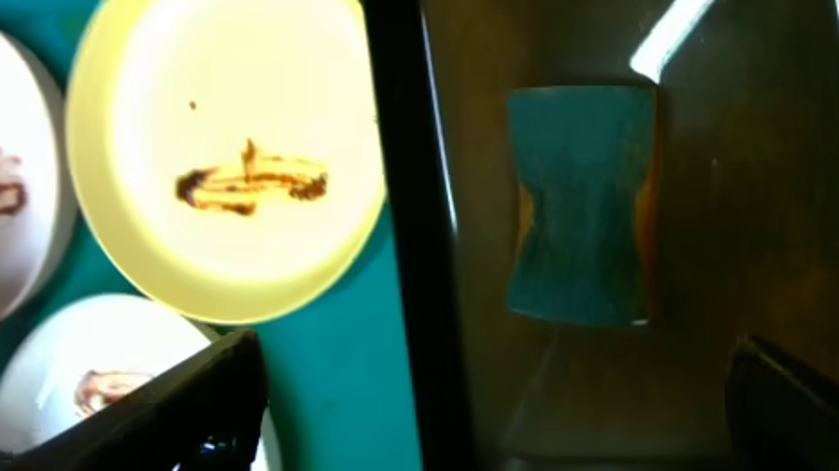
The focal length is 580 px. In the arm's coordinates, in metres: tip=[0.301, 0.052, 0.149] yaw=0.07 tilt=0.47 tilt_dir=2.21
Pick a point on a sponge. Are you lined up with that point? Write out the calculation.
Sponge: pixel (582, 204)
Going straight down, the gripper lands at: (582, 234)
Error right in the picture ≈ 0.000 m
Error up in the picture ≈ 0.011 m
Picture right, in the arm's axes = (cos(yaw), sin(yaw)) = (cos(0.07), sin(0.07)) = (0.998, 0.070)
Picture up, in the arm's axes = (-sin(yaw), cos(yaw)) = (-0.070, 0.998)
Move = error right × picture right + error up × picture up = 0.000 × (0.998, 0.070) + 0.011 × (-0.070, 0.998) = (-0.001, 0.011) m
Goal = tip + move = (0.301, 0.052) + (-0.001, 0.011) = (0.300, 0.063) m
Length of the move = √((-0.001)² + 0.011²) = 0.011 m
Lined up (within 0.02 m)? 0.011 < 0.02, so yes
